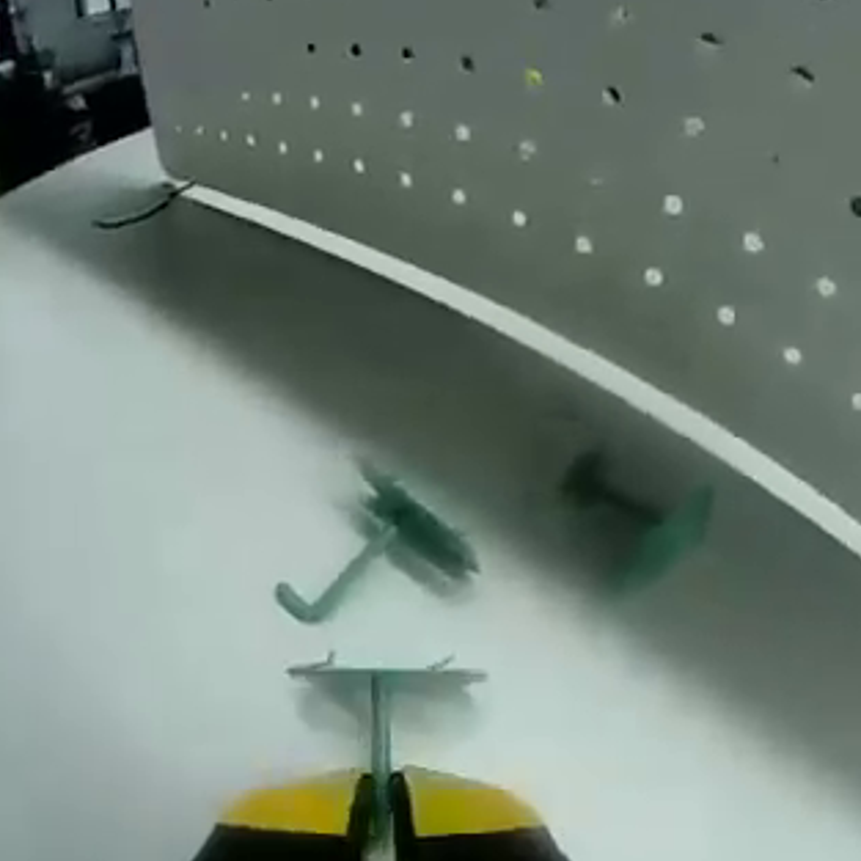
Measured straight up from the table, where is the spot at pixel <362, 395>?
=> Its height is 0.000 m.
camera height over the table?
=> It's 0.136 m up.
